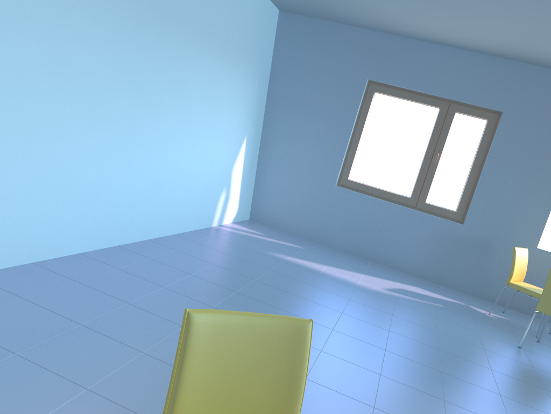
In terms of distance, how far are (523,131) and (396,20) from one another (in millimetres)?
1764

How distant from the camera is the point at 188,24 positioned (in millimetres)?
3731

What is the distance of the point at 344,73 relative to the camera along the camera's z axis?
547 centimetres

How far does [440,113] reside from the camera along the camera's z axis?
207 inches

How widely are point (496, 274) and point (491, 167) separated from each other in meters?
1.16

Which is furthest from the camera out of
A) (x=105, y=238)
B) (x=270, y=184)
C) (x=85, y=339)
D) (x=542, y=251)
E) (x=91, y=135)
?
(x=270, y=184)

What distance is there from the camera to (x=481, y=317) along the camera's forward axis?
4.46 metres

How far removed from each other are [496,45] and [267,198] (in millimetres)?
2948

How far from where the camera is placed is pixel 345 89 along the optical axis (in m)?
5.48

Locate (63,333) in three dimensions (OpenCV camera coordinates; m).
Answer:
(-0.97, 0.57, 2.17)

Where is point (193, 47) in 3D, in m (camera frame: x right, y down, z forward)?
(-0.66, -1.29, 3.87)

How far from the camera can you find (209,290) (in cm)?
319

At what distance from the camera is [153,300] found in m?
2.79

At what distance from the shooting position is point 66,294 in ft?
8.40

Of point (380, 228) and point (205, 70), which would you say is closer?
point (205, 70)

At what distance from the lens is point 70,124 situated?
2779mm

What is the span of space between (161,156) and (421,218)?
3036 mm

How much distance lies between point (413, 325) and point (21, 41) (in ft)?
10.4

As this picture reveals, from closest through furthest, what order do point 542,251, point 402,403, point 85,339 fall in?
point 85,339, point 402,403, point 542,251

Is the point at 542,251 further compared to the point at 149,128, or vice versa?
the point at 542,251

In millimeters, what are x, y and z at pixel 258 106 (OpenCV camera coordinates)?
(-197, -1167, 5551)

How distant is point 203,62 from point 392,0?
1.75 meters
